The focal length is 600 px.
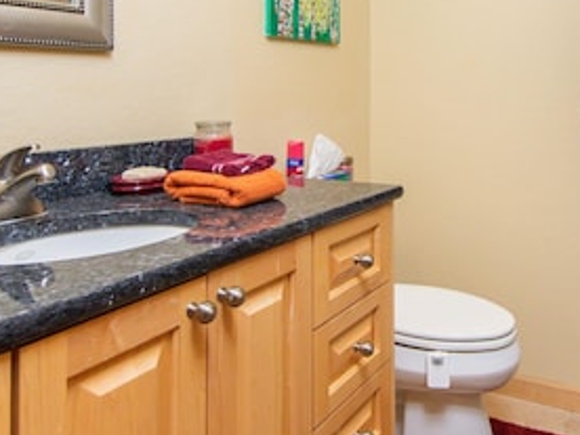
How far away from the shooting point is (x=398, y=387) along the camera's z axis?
1742mm

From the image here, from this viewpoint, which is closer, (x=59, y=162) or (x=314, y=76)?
(x=59, y=162)

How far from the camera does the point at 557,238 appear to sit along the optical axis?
1999 mm

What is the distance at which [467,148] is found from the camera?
7.03ft

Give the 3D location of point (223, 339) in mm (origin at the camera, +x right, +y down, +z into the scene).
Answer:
(-85, 163, 894)

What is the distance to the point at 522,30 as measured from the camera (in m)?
1.95

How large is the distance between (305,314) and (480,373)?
704 mm

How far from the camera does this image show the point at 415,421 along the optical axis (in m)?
1.79

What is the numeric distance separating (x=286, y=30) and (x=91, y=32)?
0.69 meters

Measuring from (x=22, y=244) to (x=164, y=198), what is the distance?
30 centimetres

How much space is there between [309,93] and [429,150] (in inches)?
21.7

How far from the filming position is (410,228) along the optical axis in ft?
7.64

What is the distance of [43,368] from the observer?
67cm

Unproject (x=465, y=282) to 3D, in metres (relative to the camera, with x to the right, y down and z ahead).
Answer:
(0.66, 0.24, 2.23)

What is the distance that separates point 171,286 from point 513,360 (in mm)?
1114

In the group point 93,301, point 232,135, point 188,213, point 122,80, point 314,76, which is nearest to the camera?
point 93,301

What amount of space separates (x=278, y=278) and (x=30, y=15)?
0.70 m

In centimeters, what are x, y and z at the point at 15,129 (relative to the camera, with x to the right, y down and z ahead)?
(-51, -18, 121)

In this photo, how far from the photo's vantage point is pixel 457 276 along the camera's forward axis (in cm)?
225

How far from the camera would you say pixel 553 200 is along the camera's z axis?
1.99m

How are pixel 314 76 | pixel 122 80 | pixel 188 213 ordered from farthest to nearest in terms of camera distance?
1. pixel 314 76
2. pixel 122 80
3. pixel 188 213

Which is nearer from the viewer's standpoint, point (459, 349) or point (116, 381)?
point (116, 381)

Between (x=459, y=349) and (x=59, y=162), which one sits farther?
(x=459, y=349)
